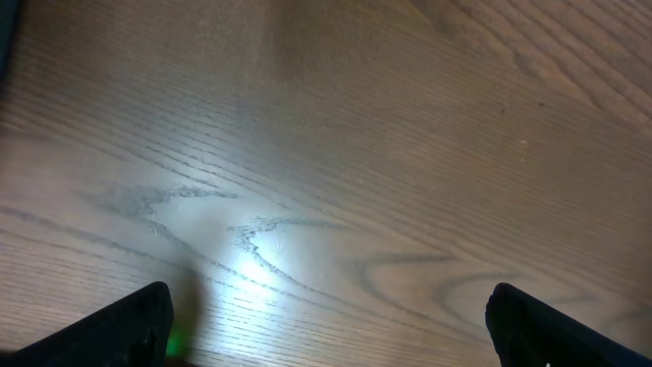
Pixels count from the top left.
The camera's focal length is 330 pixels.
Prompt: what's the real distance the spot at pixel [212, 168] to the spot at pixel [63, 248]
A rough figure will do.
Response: 14 centimeters

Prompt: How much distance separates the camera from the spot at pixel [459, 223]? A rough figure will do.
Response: 32 centimeters

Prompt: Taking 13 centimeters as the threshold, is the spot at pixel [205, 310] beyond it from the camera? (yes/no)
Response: yes

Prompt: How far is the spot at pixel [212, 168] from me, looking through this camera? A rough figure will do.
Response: 27 centimeters

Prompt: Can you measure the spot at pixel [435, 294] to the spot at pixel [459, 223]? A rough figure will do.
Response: 8 centimeters

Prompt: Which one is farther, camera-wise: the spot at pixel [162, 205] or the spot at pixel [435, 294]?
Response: the spot at pixel [435, 294]

